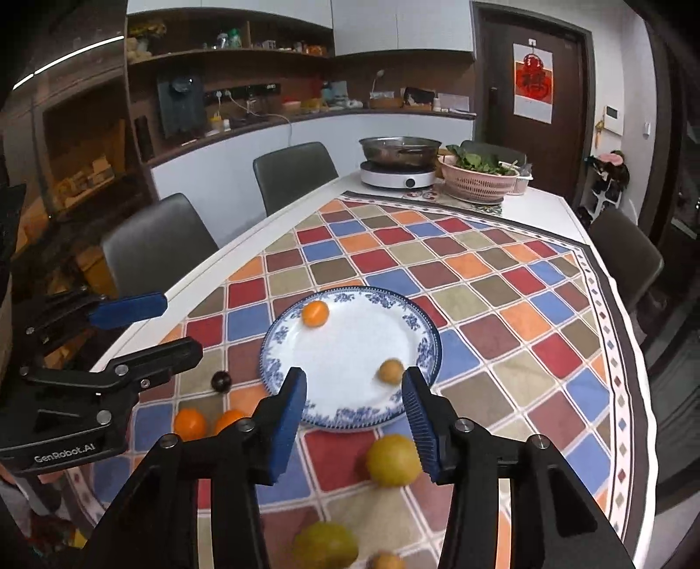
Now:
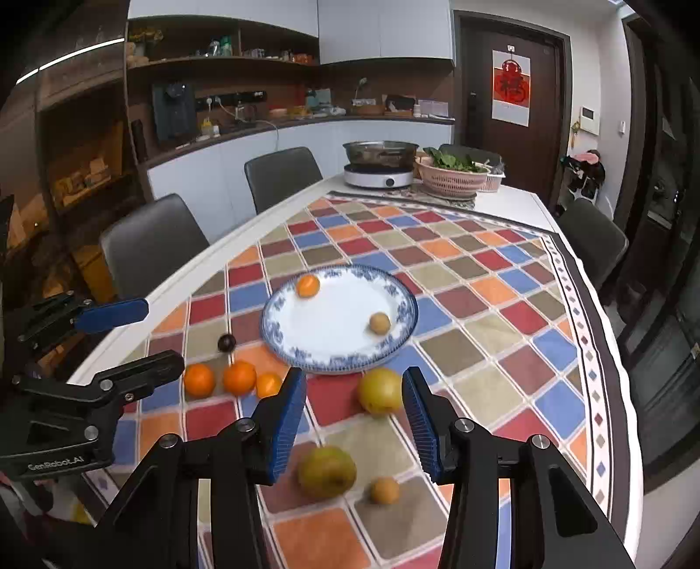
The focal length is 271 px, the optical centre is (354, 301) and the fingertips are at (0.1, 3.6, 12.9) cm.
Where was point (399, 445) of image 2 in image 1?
[408, 516]
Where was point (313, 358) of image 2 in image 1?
[317, 410]
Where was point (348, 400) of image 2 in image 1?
[355, 465]
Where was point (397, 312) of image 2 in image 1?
[417, 353]
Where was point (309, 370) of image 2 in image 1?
[311, 425]
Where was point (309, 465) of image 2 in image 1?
[306, 547]
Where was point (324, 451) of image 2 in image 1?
[325, 530]
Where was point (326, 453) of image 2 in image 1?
[326, 536]
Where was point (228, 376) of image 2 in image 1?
[222, 425]
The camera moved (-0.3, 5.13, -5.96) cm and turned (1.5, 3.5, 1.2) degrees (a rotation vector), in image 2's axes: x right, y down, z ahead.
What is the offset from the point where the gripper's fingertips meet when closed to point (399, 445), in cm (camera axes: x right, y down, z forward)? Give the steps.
Match in image 1: (408, 516)
Lens distortion: too large to triangulate
Estimated depth ≈ 23.4 cm
Right of the camera ≈ 4.4 cm
Down from the camera ≈ 14.0 cm
Offset = (right, down, depth) − fingertips = (4.4, 14.0, 23.4) − (0.1, 3.6, 12.9) = (4.3, 10.4, 10.5) cm
Between the fingers? no
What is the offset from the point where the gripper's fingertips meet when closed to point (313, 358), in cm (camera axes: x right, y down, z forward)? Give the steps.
Match in image 1: (317, 410)
Lens distortion: too large to triangulate
Estimated depth ≈ 31.1 cm
Right of the camera ≈ -4.8 cm
Down from the camera ≈ 6.7 cm
Offset = (right, down, depth) − fingertips = (-4.8, 6.7, 31.1) − (0.1, 3.6, 12.9) = (-4.9, 3.1, 18.2) cm
Between the fingers? no
